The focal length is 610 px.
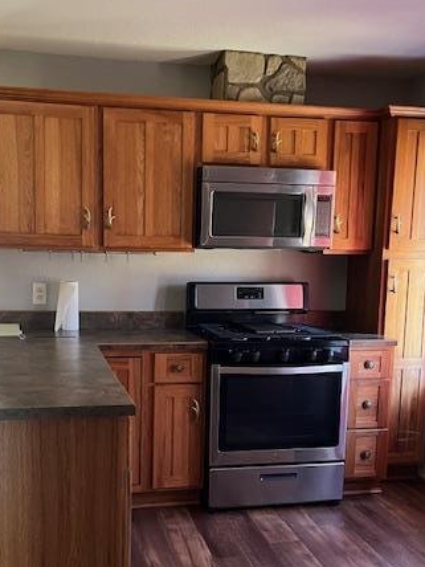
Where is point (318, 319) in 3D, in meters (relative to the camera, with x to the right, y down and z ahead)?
(0.68, 0.24, 3.95)

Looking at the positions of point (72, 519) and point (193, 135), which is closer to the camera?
point (72, 519)

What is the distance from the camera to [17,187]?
315 centimetres

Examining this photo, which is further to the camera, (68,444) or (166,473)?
(166,473)

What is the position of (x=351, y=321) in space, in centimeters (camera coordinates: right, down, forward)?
(88, 24, 390)

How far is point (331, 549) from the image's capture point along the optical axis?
9.25 ft

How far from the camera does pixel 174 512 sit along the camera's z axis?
3172 mm

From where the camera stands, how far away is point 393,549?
285cm

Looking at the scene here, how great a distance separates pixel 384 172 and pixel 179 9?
150 cm

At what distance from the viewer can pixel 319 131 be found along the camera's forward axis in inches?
140

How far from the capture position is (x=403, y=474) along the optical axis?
12.2 feet

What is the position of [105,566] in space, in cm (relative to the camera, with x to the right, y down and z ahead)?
(-33, 88, 181)

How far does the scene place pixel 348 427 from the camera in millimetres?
3442

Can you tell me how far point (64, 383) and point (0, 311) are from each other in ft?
5.17

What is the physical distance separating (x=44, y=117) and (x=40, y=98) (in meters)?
0.09

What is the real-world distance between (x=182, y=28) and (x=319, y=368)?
1859 millimetres

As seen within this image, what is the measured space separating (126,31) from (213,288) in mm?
1473

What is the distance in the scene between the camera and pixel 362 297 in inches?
149

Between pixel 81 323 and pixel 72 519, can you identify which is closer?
pixel 72 519

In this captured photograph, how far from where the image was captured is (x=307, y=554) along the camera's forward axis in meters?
2.75

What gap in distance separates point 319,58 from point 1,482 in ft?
9.53
